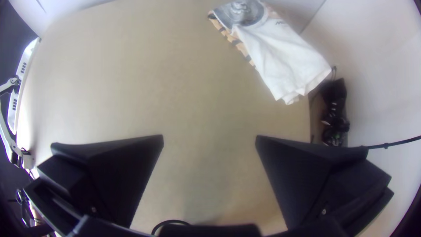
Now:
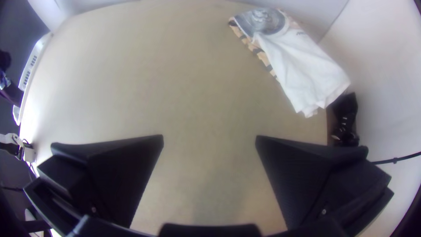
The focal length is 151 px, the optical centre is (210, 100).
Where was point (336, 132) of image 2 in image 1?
[326, 117]
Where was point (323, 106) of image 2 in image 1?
[303, 93]
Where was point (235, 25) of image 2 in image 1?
[214, 18]
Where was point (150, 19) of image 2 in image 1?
[133, 18]
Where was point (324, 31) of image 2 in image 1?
[308, 20]
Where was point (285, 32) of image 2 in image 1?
[264, 22]
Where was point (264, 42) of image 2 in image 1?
[242, 33]
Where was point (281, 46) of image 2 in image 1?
[259, 36]
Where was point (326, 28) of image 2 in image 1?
[310, 17]
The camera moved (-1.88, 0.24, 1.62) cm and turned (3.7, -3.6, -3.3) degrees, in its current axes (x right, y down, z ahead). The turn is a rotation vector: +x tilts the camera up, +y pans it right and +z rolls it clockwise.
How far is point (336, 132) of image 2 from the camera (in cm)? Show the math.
In image 1: (326, 117)
Lens distortion: too large to triangulate
Depth ≈ 110.4 cm
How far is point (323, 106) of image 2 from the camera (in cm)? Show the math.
In image 1: (303, 93)
Lens distortion: too large to triangulate
Depth ≈ 25.0 cm
